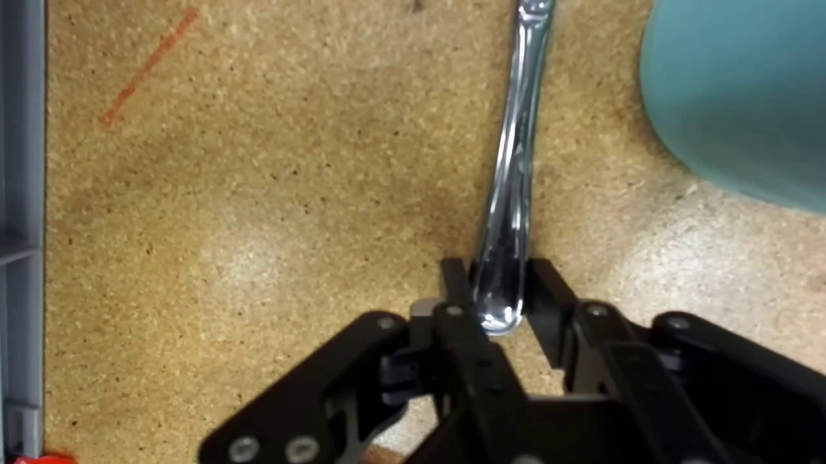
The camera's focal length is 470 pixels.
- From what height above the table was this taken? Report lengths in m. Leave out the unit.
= 0.167
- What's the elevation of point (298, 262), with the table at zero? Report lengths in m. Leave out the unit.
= 0.000
